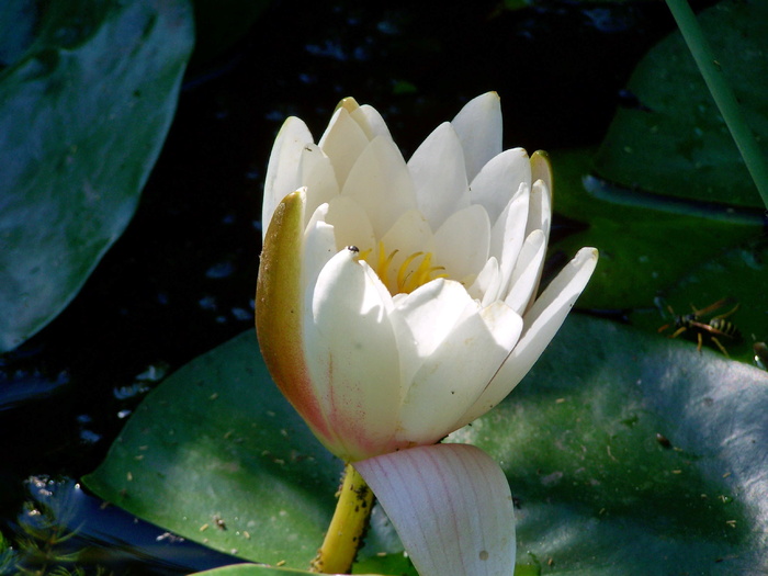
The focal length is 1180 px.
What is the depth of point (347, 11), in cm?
50.0
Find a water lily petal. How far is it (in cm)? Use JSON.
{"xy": [286, 312], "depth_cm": 26.1}
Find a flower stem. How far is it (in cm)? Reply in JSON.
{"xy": [346, 526], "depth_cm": 30.0}
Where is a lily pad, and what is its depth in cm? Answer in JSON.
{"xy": [533, 442], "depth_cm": 33.4}
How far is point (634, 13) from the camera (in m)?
0.49
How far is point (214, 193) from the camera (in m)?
0.43
